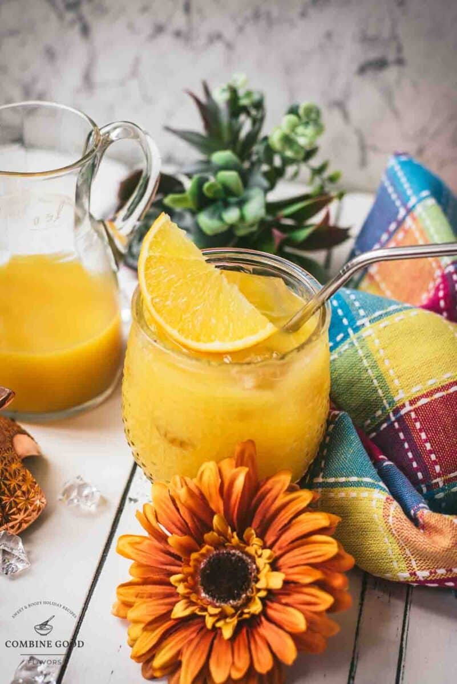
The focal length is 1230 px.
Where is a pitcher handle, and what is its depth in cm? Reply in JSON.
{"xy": [142, 187], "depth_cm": 65.7}
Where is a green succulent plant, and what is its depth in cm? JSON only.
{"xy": [249, 180], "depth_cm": 75.2}
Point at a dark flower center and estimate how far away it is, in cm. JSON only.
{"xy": [226, 577], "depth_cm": 52.4}
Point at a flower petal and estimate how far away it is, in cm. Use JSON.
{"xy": [298, 529], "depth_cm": 52.5}
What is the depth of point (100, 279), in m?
0.651
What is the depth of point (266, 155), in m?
0.767
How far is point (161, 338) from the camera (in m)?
0.558
